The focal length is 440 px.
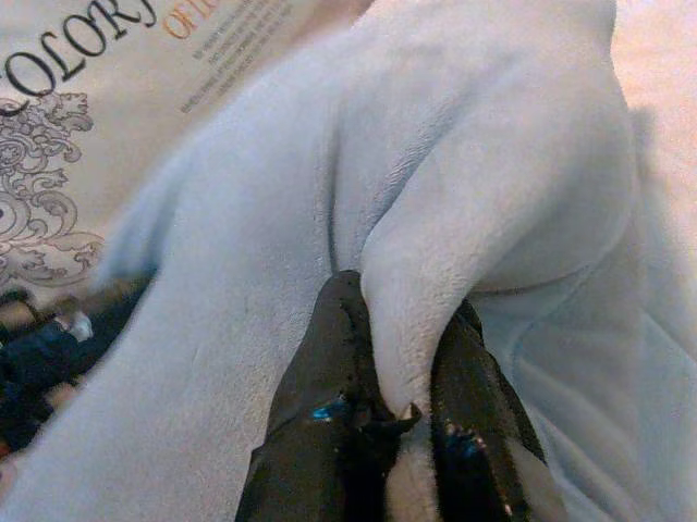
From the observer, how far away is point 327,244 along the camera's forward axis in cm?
11.1

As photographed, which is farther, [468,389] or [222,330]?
[222,330]

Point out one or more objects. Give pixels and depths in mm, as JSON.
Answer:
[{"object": "fabric", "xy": [436, 249], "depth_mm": 73}]

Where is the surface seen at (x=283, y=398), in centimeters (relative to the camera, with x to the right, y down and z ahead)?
(-0.9, 2.1, 6.5)

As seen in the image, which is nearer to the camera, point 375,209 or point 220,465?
point 220,465

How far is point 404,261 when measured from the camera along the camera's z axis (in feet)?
0.24

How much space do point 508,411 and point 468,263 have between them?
0.075ft

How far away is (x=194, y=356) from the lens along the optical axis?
10.2 cm

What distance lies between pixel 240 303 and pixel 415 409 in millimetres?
55

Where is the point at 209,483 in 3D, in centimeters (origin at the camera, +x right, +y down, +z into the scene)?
(-2.5, 4.1, 8.1)

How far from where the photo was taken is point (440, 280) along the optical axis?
0.226 feet

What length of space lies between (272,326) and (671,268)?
0.22 metres

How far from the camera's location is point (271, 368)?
3.56 inches

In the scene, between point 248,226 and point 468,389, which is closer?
point 468,389

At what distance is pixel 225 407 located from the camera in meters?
0.09

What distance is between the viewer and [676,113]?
0.31m

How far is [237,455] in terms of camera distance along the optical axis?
81 millimetres
